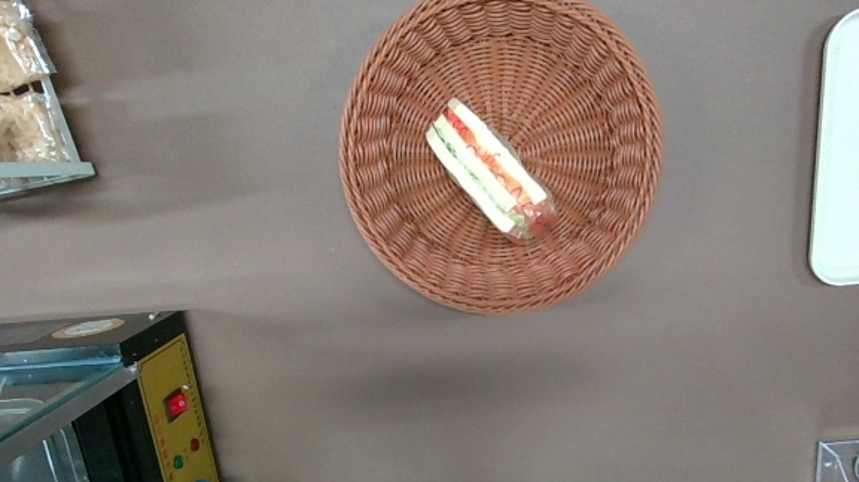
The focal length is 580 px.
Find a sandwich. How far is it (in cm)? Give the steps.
Location: (492, 171)
Endpoints: (465, 190), (511, 151)
Size in the image = √((511 − 465)² + (190 − 151)²) = 60 px
True size ≈ 5.1 cm
Depth = focal length × true size / size in the image = 580 × 5.1 / 60 = 49.3 cm
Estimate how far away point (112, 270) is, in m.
0.607
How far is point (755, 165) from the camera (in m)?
0.578
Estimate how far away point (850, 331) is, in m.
0.626
